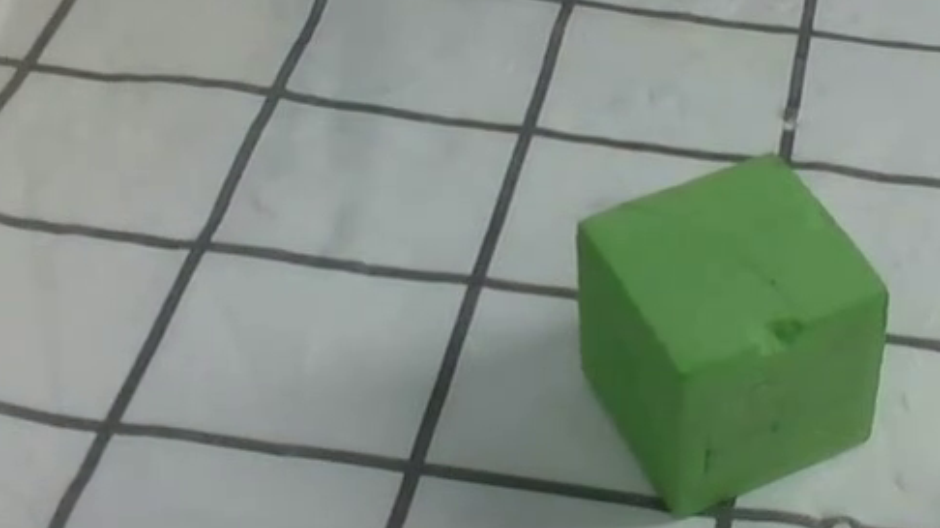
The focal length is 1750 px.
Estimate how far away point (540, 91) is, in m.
0.34
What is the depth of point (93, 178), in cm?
31.4
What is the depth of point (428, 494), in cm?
26.7
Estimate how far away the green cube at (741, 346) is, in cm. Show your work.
True size ≈ 4.7 cm
Opposite edges: (675, 188), (793, 470)
Size in pixels = sqrt((793 - 675)^2 + (470 - 188)^2) = 306 px
Distance = focal length * true size / size in pixels = 1750 * 4.7 / 306 = 26.9 cm
